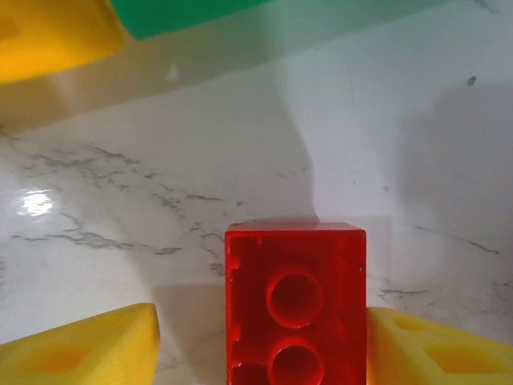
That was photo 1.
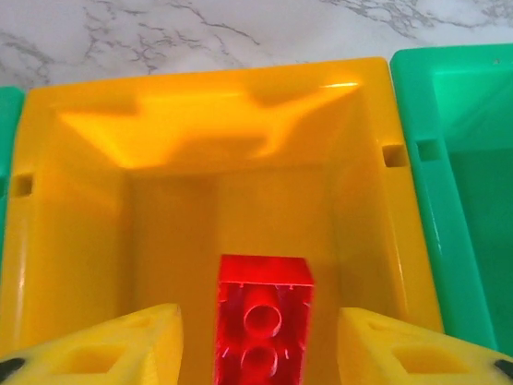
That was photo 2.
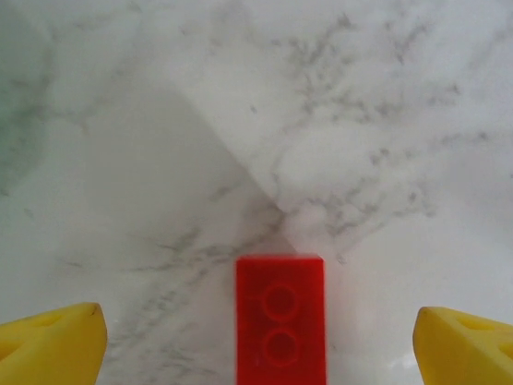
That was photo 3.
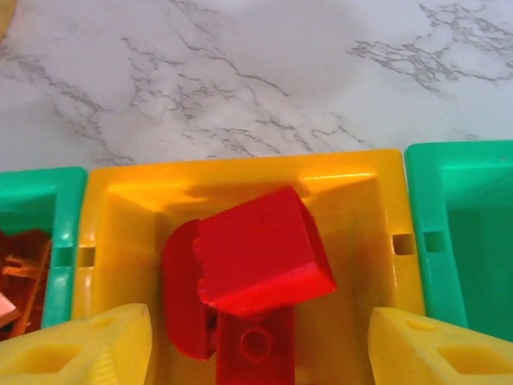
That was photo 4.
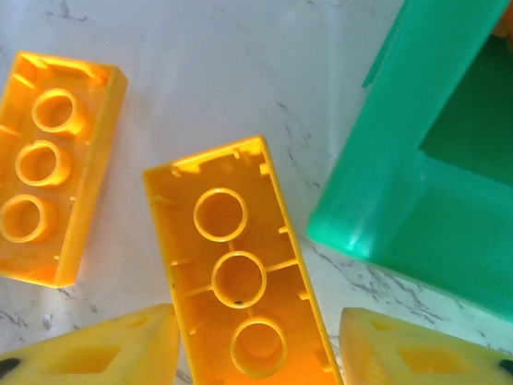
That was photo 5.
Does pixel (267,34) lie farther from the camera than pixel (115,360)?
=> yes
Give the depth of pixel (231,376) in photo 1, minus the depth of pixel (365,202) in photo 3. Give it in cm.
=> -6.8 centimeters
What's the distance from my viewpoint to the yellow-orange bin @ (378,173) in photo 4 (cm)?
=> roughly 12.9 centimeters
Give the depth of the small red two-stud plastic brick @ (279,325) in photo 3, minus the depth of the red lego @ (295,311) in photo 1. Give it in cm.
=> 4.5 centimeters
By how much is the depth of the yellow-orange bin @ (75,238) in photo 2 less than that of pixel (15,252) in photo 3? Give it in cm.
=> 3.6 centimeters
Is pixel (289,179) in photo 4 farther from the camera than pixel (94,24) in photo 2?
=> no
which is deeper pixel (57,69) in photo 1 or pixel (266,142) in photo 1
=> pixel (266,142) in photo 1
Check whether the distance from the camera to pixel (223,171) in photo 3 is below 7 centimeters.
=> no
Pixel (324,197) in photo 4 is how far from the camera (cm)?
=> roughly 15.5 centimeters
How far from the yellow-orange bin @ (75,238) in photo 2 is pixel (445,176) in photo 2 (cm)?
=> roughly 12.0 centimeters
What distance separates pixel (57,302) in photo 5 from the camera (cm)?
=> roughly 10.7 centimeters
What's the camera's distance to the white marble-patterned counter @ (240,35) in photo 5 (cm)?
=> roughly 11.8 centimeters
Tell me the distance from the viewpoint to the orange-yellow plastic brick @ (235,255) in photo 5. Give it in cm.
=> roughly 8.1 centimeters
